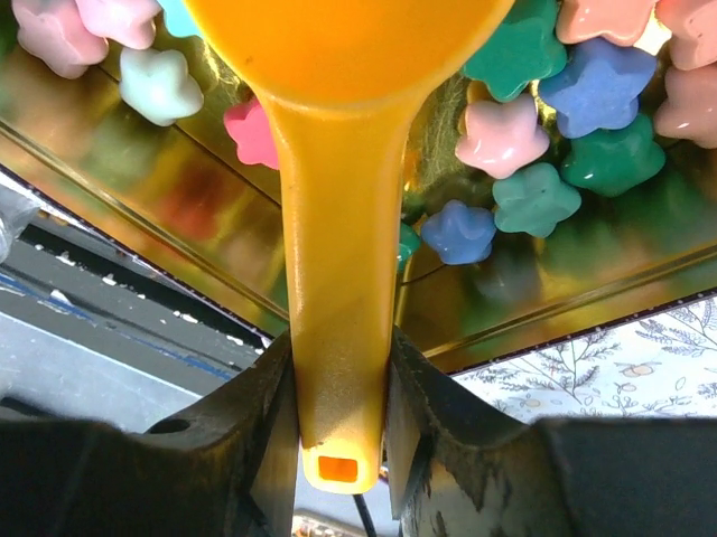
Looking through the camera, the spot at (x=350, y=307) is about 9.9 cm away.
Of the spot at (x=133, y=34) and the yellow scoop near (x=342, y=280), the camera is farther from the spot at (x=133, y=34).
Taking depth into account, the yellow scoop near (x=342, y=280) and the spot at (x=350, y=307) are 0.7 cm apart.
